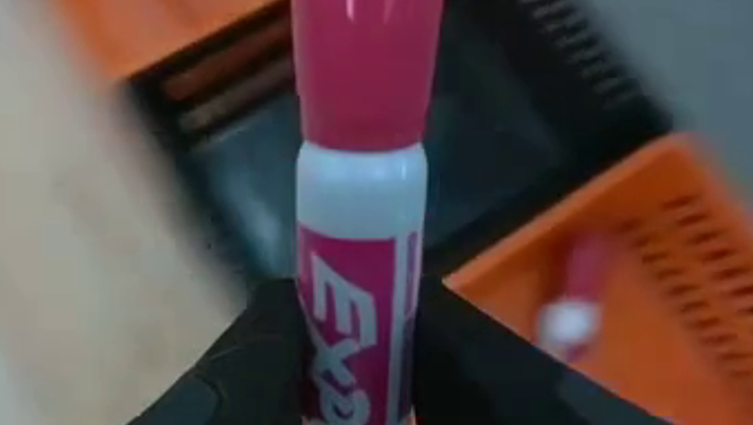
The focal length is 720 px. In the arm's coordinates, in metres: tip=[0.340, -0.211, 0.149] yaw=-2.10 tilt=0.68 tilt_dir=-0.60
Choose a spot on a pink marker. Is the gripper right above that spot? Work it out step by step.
Pink marker: at (360, 221)
Spot straight below the gripper: (354, 301)
Gap right in the picture ≈ -0.004 m
Gap up in the picture ≈ 0.006 m
Picture right, in the arm's axes = (cos(yaw), sin(yaw)) = (cos(-2.10), sin(-2.10)) = (-0.505, -0.863)
Picture up, in the arm's axes = (-sin(yaw), cos(yaw)) = (0.863, -0.505)
Move = gap right * picture right + gap up * picture up = -0.004 * (-0.505, -0.863) + 0.006 * (0.863, -0.505) = (0.007, 0.000) m
Goal = tip + move = (0.340, -0.211) + (0.007, 0.000) = (0.347, -0.211) m
Length of the move = sqrt(0.007^2 + 0.000^2) = 0.007 m
Lined up (within 0.02 m)? 0.007 < 0.02, so yes
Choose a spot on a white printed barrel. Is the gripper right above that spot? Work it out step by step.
White printed barrel: at (360, 421)
Spot straight below the gripper: (354, 301)
Gap right in the picture ≈ -0.002 m
Gap up in the picture ≈ -0.017 m
Picture right, in the arm's axes = (cos(yaw), sin(yaw)) = (cos(-2.10), sin(-2.10)) = (-0.505, -0.863)
Picture up, in the arm's axes = (-sin(yaw), cos(yaw)) = (0.863, -0.505)
Move = gap right * picture right + gap up * picture up = -0.002 * (-0.505, -0.863) + (-0.017) * (0.863, -0.505) = (-0.014, 0.010) m
Goal = tip + move = (0.340, -0.211) + (-0.014, 0.010) = (0.326, -0.201) m
Length of the move = sqrt((-0.014)^2 + 0.010^2) = 0.017 m
Lined up (within 0.02 m)? 0.017 < 0.02, so yes
